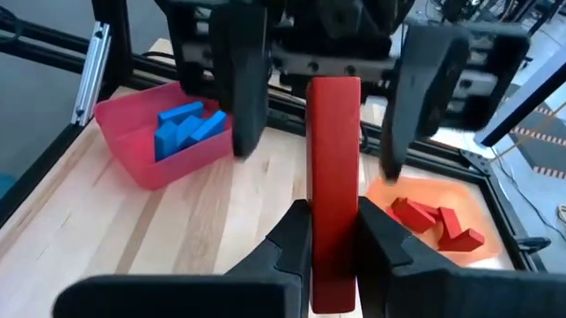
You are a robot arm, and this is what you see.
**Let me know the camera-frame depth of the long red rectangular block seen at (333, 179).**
8.9 cm

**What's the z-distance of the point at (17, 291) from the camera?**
30.0 cm

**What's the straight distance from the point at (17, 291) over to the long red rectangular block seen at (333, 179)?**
36.8 cm

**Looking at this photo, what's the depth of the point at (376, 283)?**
6.7 cm

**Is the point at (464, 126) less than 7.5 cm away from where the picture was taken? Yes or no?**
No

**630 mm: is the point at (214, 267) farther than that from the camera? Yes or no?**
No

